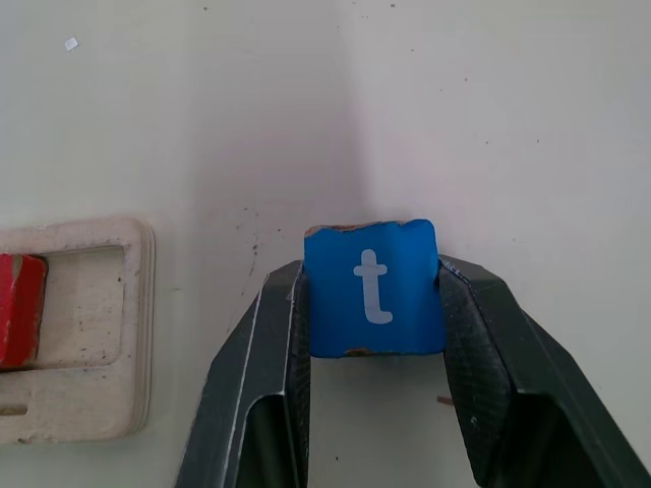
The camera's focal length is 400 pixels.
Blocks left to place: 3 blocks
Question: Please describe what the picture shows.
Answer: The picture shows a blue block marked with a white letter "t" held between two dark gripper jaws above a pale surface, with a red object in a light-coloured tray at the left.

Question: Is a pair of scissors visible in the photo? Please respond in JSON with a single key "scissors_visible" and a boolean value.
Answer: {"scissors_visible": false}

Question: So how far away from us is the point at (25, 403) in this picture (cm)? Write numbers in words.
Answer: Eleven centimetres

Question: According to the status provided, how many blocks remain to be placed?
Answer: There are 3 blocks left to place.

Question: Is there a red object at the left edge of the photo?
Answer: Yes, a red object is visible at the left edge of the photo.

